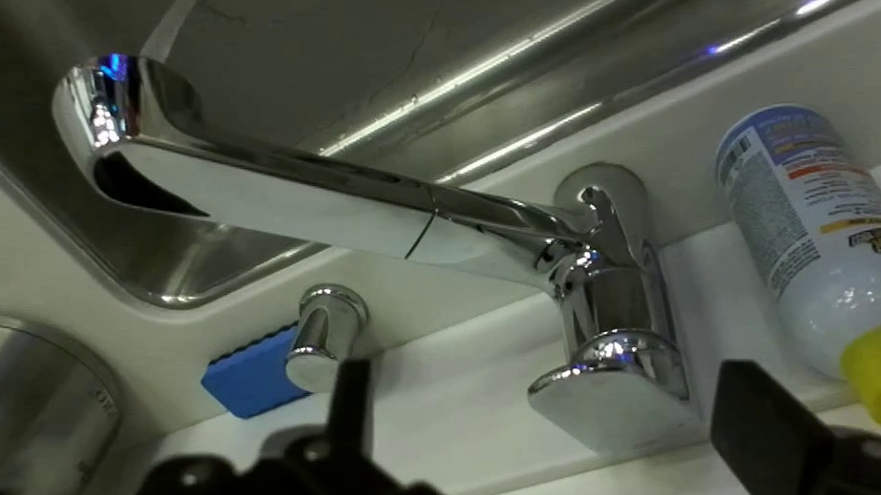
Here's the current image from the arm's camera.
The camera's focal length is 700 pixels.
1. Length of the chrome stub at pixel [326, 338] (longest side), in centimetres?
I'd put the chrome stub at pixel [326, 338] at 8.1 cm.
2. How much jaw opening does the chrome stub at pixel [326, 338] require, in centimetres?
Approximately 4.2 cm.
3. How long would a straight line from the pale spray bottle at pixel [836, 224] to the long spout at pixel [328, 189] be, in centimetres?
Straight line: 22.1 cm.
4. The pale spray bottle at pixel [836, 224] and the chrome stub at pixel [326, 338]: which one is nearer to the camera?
Looks like the pale spray bottle.
